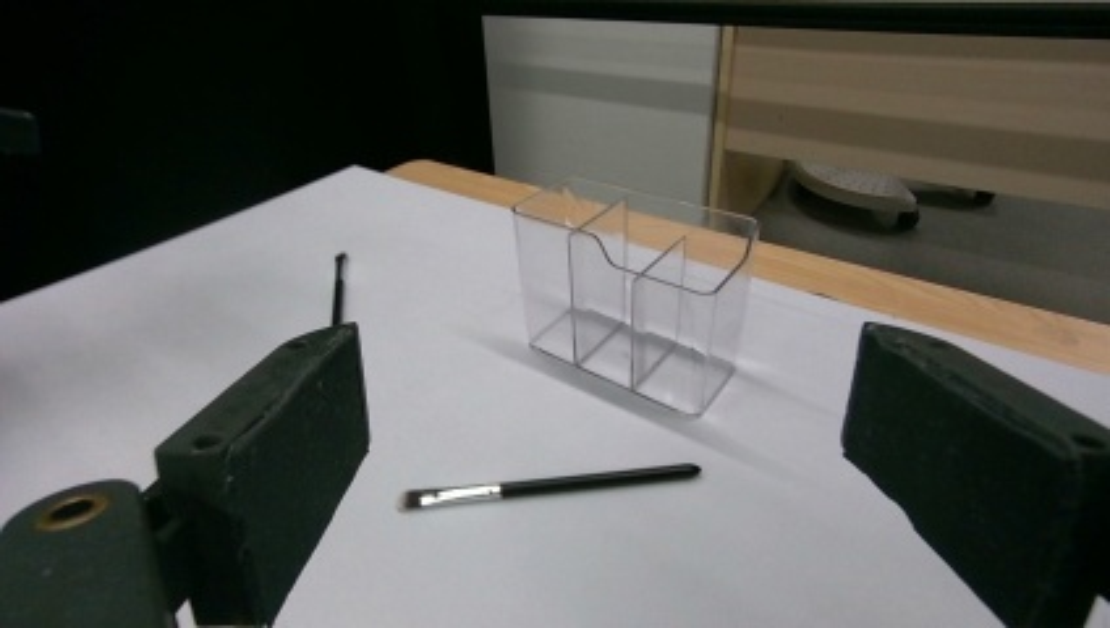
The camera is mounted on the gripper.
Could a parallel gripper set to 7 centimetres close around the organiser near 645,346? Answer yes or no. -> no
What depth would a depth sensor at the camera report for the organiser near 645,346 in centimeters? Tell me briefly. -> The z-distance from the camera to the organiser near 645,346 is 31.8 centimetres.
